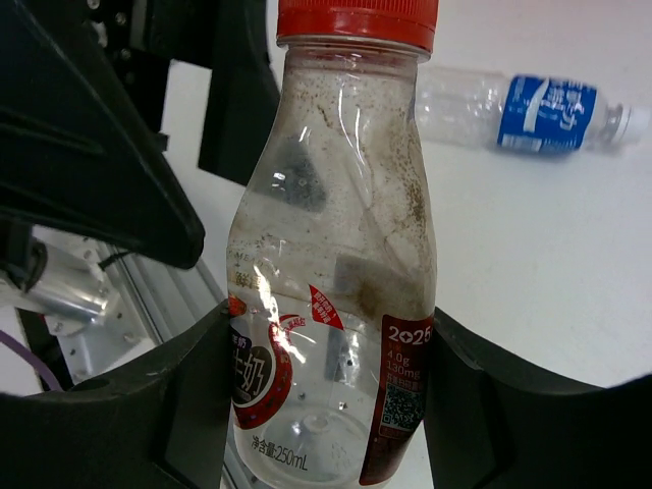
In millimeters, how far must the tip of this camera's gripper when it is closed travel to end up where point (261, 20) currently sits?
147

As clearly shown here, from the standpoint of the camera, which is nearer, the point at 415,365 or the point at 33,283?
the point at 415,365

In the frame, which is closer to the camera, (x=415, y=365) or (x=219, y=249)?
(x=415, y=365)

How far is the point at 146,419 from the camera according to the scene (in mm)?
72

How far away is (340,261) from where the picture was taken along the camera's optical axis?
110 millimetres

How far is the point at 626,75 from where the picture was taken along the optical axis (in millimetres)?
401

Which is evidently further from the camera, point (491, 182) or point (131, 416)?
point (491, 182)

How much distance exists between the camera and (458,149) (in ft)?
1.343

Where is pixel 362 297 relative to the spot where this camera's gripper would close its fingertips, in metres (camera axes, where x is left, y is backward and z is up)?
(-0.011, 0.037, 0.009)

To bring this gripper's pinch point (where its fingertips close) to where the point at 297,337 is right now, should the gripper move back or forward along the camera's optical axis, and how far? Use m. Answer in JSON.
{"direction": "back", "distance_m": 0.033}

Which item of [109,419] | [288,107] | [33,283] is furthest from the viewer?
[33,283]

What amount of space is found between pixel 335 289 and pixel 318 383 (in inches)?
1.13

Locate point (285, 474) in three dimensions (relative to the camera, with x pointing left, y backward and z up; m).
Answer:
(0.014, -0.120, -0.069)

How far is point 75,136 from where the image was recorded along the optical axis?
0.100 meters

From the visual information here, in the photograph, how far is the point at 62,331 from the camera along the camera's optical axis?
0.407 m

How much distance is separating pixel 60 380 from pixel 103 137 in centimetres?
40.2

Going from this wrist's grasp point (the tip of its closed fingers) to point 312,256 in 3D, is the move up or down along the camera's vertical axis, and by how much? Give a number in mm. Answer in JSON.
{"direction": "up", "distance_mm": 21}

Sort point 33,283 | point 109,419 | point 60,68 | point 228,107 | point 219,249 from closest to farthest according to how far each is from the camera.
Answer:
point 109,419
point 60,68
point 228,107
point 33,283
point 219,249

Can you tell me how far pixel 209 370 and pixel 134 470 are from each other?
0.128 ft

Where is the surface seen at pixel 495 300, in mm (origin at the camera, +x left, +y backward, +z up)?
(-140, -340, -45)

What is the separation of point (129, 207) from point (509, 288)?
0.318 m

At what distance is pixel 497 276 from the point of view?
0.348 meters

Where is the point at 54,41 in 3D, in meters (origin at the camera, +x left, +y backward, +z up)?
(0.065, -0.093, 0.048)

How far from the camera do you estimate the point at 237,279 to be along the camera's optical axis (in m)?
0.119

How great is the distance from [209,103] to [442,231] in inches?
9.70

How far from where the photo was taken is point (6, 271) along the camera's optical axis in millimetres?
315

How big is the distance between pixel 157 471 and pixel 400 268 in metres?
0.073
